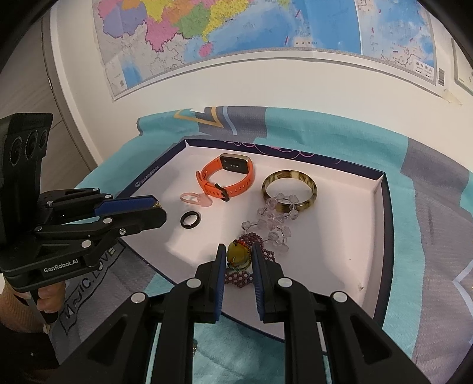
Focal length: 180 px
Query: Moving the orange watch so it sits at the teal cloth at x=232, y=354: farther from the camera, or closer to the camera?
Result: closer
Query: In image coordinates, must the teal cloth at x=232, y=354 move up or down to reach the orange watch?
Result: up
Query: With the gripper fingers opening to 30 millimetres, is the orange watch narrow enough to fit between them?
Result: Nope
